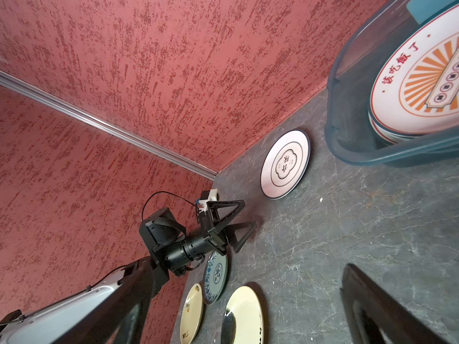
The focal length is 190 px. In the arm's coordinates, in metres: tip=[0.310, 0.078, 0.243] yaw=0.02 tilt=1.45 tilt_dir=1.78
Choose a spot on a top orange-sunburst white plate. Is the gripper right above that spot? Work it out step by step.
Top orange-sunburst white plate: pixel (449, 79)
Spot straight below the gripper: (448, 340)
Offset right in the picture ≈ 0.164 m
Offset up in the picture ≈ 0.195 m
Picture right, in the arm's axes = (cos(yaw), sin(yaw)) = (cos(0.02), sin(0.02)) = (1.000, 0.020)
Picture up, in the arm's axes = (-sin(yaw), cos(yaw)) = (-0.020, 1.000)
Move = offset right × picture right + offset up × picture up = 0.164 × (1.000, 0.020) + 0.195 × (-0.020, 1.000) = (0.160, 0.198) m
Goal = tip + move = (0.310, 0.078) + (0.160, 0.198) = (0.470, 0.276) m
Distance to move = √(0.160² + 0.198²) = 0.255 m
Lined up (within 0.02 m)? 0.255 ≥ 0.02, so no
